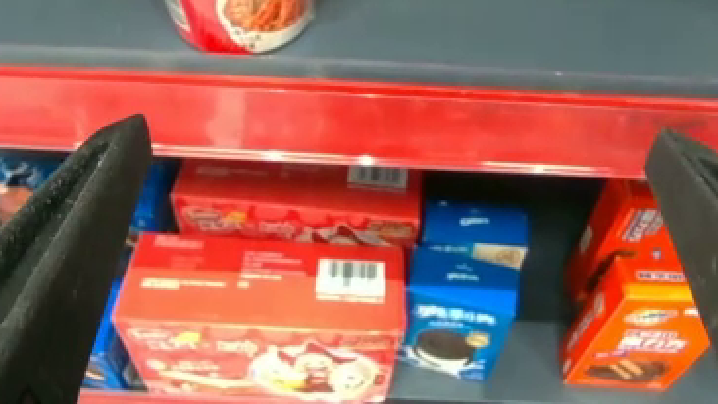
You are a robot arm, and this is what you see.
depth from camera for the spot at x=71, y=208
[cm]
Roughly 9.9 centimetres.

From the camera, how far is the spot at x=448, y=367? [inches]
Roughly 25.0 inches.

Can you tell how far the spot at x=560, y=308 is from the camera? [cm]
Roughly 69.5 centimetres.

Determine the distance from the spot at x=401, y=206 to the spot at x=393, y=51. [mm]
Roughly 281 millimetres.

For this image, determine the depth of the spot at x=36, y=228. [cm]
Roughly 9.4 centimetres.

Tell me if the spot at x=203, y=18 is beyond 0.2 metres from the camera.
Yes.

